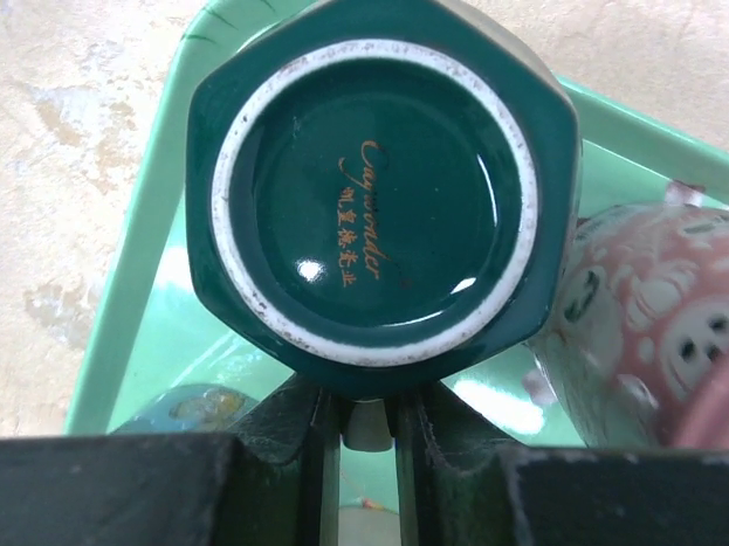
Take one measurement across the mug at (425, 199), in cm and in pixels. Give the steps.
Real size ≈ 5.7 cm
Edges: (186, 199), (577, 199)
Apparent size = 577 - 186 = 391 px
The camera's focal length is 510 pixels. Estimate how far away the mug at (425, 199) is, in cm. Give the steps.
Distance = focal length · real size / apparent size = 510 · 5.7 / 391 = 7.4 cm
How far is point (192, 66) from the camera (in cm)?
17.7
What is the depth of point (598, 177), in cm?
18.3
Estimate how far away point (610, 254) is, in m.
0.15
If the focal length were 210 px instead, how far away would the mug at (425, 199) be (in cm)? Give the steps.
Distance = focal length · real size / apparent size = 210 · 5.7 / 391 = 3.1 cm
